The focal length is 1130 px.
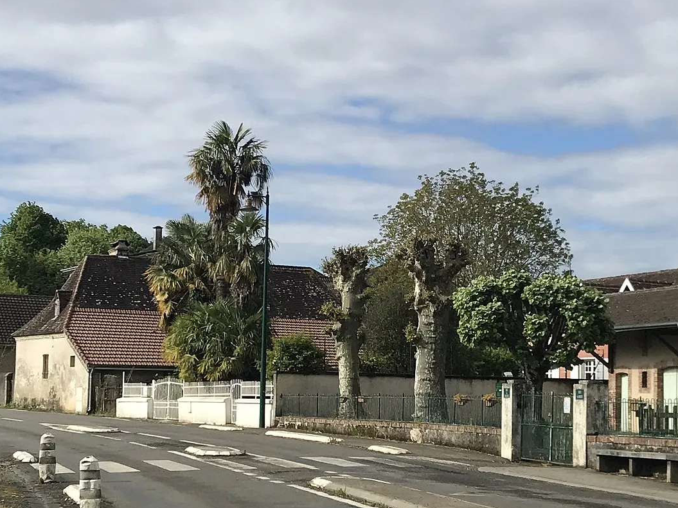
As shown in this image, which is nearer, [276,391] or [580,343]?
[580,343]

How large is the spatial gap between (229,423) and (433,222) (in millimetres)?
15651

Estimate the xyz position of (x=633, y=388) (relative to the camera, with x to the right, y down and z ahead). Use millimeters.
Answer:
(8471, 3865, 31929)

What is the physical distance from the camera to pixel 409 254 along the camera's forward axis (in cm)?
3380

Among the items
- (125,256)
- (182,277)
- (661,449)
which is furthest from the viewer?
(125,256)

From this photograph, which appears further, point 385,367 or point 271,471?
point 385,367

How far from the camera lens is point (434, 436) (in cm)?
3157

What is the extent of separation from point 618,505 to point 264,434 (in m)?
20.9

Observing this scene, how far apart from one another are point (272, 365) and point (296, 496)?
88.3ft

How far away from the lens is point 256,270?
159ft

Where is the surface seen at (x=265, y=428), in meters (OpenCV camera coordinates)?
(-2.52, 6.05, 39.54)

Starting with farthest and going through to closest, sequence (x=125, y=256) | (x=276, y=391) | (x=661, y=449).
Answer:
(x=125, y=256)
(x=276, y=391)
(x=661, y=449)

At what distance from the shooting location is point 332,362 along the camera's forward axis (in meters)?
51.7

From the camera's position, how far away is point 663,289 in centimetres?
3431

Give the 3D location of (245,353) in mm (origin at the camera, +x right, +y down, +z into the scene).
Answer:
(-3656, 3932, 45061)

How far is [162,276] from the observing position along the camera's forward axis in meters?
50.6

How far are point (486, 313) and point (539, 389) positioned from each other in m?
2.42

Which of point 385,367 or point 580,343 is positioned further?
point 385,367

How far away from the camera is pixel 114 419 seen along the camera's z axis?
47.5 m

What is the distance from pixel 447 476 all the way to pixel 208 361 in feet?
80.1

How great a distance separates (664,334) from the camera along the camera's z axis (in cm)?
2996

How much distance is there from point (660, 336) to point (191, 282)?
25250 millimetres

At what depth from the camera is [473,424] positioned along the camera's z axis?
3031 cm
